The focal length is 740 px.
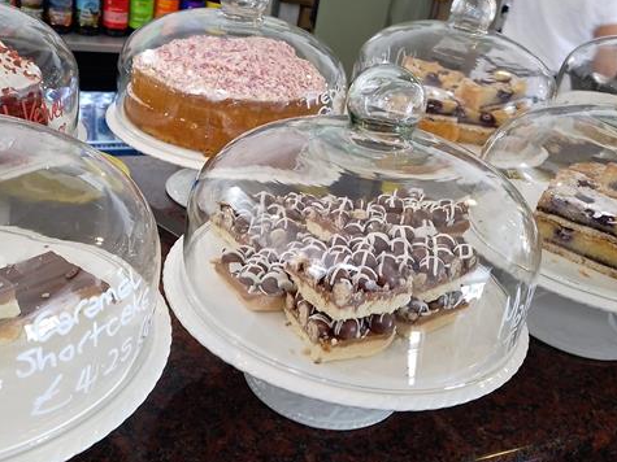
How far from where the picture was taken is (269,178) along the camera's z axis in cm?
132

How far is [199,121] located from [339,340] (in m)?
0.84

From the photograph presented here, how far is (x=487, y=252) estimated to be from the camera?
1.31 meters

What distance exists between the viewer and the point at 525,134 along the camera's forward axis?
1730 millimetres

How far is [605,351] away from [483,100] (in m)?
0.99

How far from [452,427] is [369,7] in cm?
473

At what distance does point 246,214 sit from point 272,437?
385mm

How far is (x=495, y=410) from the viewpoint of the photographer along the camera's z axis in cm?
132

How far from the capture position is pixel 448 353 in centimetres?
119

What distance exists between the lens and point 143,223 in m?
1.14

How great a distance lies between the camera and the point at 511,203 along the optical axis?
1.35 meters

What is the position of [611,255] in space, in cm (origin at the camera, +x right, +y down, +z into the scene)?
(62, 5, 156)

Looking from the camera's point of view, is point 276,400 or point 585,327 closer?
point 276,400

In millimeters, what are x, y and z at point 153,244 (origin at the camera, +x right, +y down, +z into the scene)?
(-241, 21, 1147)

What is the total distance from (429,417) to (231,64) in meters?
1.04

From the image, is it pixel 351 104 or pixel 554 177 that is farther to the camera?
pixel 554 177

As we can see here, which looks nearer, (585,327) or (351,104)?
(351,104)

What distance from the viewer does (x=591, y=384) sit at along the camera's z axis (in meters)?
1.43

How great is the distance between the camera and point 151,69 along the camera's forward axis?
189 cm

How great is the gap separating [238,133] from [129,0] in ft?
5.75

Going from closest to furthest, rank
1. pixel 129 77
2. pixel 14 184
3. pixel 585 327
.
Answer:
pixel 14 184 → pixel 585 327 → pixel 129 77

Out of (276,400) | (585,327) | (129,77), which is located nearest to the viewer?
(276,400)

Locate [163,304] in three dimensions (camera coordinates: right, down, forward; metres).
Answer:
(-0.23, 0.12, 1.16)
